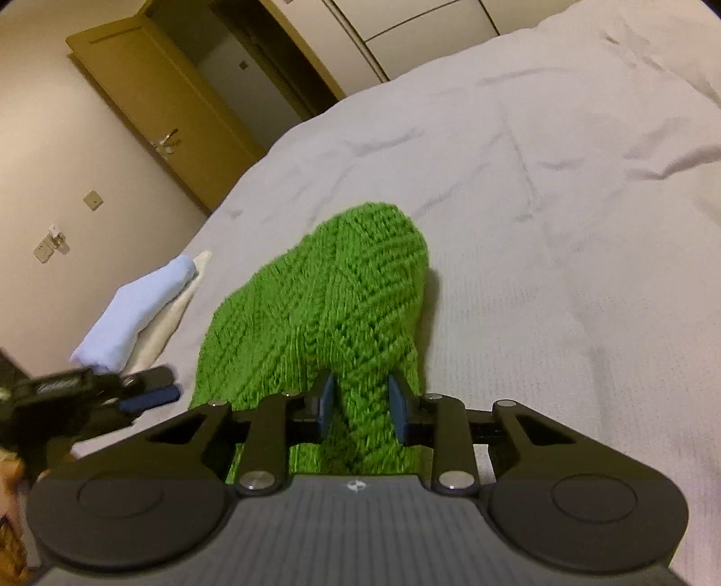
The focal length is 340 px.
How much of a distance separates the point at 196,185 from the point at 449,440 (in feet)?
7.123

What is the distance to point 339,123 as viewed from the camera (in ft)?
2.573

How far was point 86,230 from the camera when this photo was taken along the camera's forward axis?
4.061 ft

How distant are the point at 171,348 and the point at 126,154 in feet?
5.792

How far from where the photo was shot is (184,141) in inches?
68.09

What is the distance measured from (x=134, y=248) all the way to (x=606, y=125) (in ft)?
6.377

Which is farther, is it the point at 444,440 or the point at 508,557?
the point at 444,440

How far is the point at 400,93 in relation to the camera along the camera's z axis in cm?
73.4

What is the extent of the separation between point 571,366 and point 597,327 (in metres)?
0.031

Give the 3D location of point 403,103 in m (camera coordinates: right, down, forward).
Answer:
(0.099, -0.452, 0.651)

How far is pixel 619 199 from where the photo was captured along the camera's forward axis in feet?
0.685

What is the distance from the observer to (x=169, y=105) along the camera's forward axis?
1.619 metres

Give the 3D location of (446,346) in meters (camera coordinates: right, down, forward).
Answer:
(0.058, 0.029, 0.220)

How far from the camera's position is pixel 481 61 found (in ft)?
2.051

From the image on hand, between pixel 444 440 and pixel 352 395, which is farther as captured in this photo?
pixel 352 395

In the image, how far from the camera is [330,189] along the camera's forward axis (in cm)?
53.1

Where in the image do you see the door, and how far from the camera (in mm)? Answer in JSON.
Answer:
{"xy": [149, 107], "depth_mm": 1498}

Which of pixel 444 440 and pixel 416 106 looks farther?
pixel 416 106
